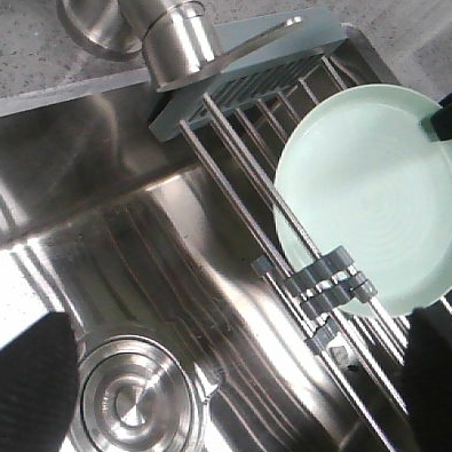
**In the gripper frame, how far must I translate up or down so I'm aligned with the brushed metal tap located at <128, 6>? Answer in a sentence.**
The end-effector-frame vertical offset from the gripper line to the brushed metal tap located at <128, 6> comes out to 2.4in up.

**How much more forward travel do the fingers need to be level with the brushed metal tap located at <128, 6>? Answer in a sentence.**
The gripper's remaining advance to be level with the brushed metal tap located at <128, 6> is 8.1in.

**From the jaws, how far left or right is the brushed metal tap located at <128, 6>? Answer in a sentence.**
I need to move sideways to line up with the brushed metal tap located at <128, 6>, and the move is 2.2in to the left.

